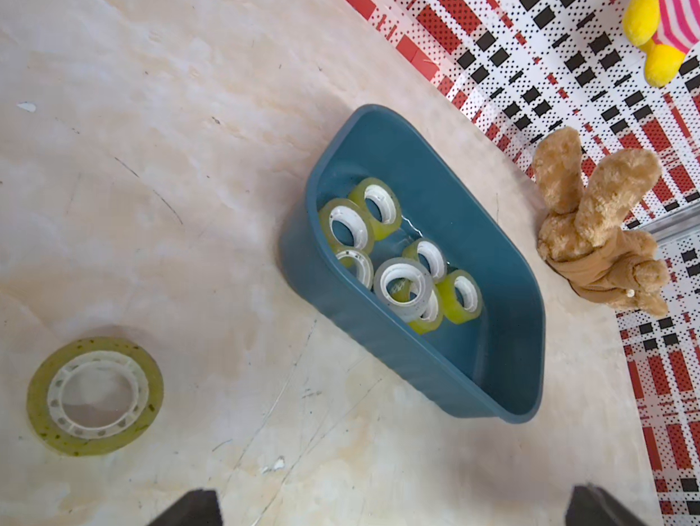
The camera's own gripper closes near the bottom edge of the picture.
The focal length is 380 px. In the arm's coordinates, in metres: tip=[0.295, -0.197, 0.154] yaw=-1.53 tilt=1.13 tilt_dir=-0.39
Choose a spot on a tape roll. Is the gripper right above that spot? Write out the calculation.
Tape roll: pixel (96, 355)
Spot straight below the gripper: (201, 510)
Offset right in the image ≈ -0.064 m
Offset up in the image ≈ 0.057 m
Image right, in the arm's axes = (cos(yaw), sin(yaw)) = (cos(-1.53), sin(-1.53)) = (0.041, -0.999)
Image up, in the arm's axes = (-sin(yaw), cos(yaw)) = (0.999, 0.041)
Move = offset right * image right + offset up * image up = -0.064 * (0.041, -0.999) + 0.057 * (0.999, 0.041) = (0.054, 0.066) m
Goal = tip + move = (0.295, -0.197) + (0.054, 0.066) = (0.349, -0.131) m
Distance to move = sqrt(0.054^2 + 0.066^2) = 0.085 m
Lined up (within 0.02 m)? 0.085 >= 0.02, so no
